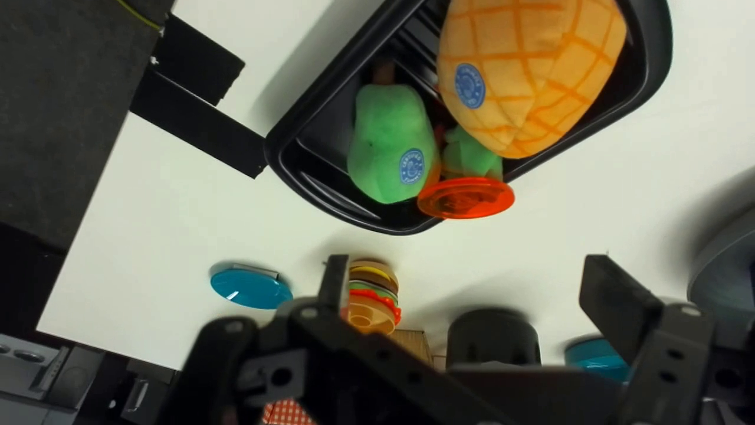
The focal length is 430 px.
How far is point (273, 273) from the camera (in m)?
0.509
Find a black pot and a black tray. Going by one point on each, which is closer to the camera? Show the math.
Black pot: at (492, 337), depth ≈ 51.4 cm
Black tray: at (330, 203), depth ≈ 36.5 cm
Comparison: 36.5 < 51.4
Answer: black tray
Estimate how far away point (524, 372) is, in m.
0.096
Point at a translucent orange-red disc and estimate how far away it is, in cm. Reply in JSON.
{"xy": [465, 198], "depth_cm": 30.1}
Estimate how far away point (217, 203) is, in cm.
40.9
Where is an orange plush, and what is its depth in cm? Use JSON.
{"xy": [531, 77], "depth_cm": 19.1}
